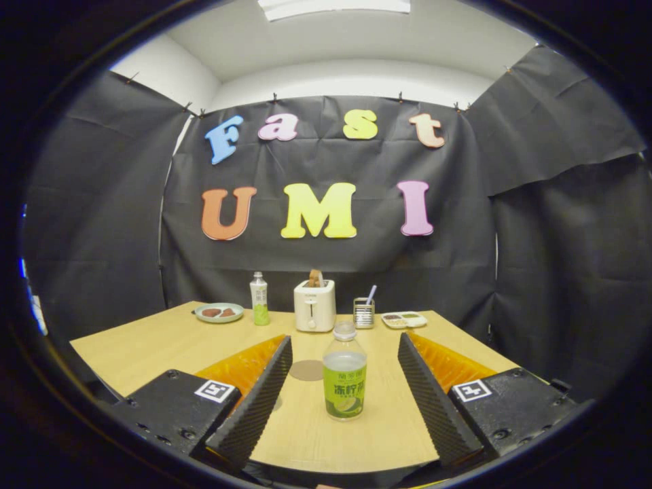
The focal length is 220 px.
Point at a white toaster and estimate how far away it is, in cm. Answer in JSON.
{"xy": [315, 305], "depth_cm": 61.2}
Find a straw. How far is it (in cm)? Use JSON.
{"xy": [371, 295], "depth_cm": 73.1}
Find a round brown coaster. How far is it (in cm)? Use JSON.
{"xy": [306, 369], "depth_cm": 38.1}
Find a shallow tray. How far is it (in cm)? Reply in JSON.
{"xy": [404, 319], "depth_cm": 69.0}
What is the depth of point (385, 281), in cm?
90.3
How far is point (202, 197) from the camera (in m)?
0.899
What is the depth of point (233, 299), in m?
0.862
